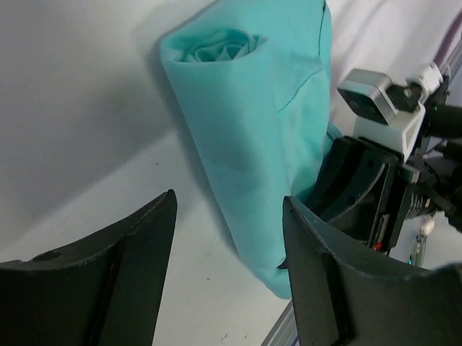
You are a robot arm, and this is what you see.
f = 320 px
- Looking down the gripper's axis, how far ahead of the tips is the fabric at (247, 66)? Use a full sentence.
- Along the tool axis, the fabric at (247, 66) sits beyond the tool tip by 53 mm.
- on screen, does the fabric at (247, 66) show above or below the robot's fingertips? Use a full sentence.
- In the photo, the fabric at (247, 66) is above the robot's fingertips.
